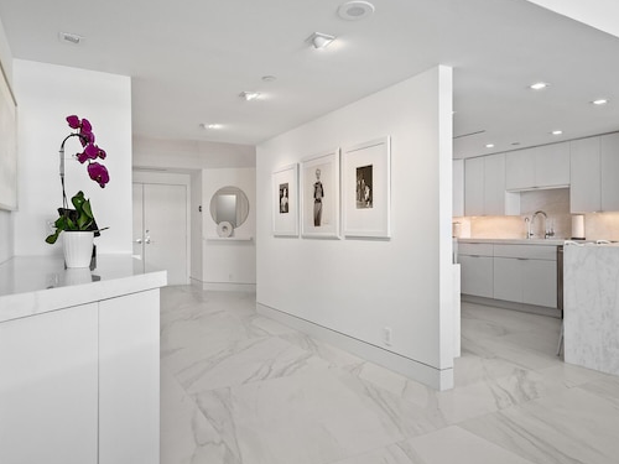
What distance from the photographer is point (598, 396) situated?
9.49 ft

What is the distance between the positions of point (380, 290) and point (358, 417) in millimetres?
1232

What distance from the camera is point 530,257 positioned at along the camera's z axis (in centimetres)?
571

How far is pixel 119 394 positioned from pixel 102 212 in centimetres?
197

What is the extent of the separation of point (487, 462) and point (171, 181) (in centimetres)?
759

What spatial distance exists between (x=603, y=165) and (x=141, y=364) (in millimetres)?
5687

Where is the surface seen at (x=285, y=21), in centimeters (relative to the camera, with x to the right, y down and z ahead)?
(-13, -116, 241)

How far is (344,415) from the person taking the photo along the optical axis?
2593mm

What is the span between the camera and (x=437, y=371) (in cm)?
302

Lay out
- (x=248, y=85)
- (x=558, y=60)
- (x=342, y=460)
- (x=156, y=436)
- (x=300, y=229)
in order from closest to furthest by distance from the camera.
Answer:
(x=156, y=436), (x=342, y=460), (x=558, y=60), (x=248, y=85), (x=300, y=229)

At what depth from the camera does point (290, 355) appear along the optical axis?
3.83m

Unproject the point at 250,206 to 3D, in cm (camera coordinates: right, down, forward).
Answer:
(-109, -48, 805)

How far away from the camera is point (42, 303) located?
122 cm

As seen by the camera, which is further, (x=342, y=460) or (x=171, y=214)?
(x=171, y=214)

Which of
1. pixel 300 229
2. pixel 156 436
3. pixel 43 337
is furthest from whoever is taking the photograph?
pixel 300 229

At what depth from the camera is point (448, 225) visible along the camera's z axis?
10.2 feet

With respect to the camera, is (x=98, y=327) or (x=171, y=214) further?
(x=171, y=214)

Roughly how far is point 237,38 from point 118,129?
1.21m

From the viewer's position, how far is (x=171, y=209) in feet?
27.6

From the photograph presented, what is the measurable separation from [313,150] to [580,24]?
2.60m

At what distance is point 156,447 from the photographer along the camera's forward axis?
1750 millimetres

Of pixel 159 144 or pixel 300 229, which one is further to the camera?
pixel 159 144

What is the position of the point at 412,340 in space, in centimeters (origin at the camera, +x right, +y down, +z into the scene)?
(78, 82, 325)
